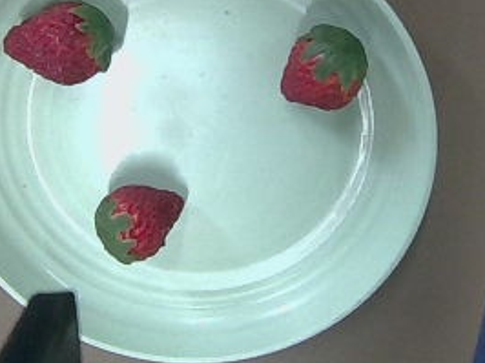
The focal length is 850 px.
Prompt: In a horizontally flipped print of this photo, which half, right or left, should you tell a friend to check for the small red strawberry @ (323, 73)? Format: JSON
Response: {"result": "left"}

Prompt: Is it a mistake to try to cover the small red strawberry @ (323, 73) with a cloth cut exactly to the outline of the plate @ (307, 199)? Format: JSON
Response: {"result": "no"}

Prompt: If a slot were cut just big enough for the small red strawberry @ (323, 73) to pass through lying flat, could the plate @ (307, 199) also pass through it? Format: JSON
Response: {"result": "no"}

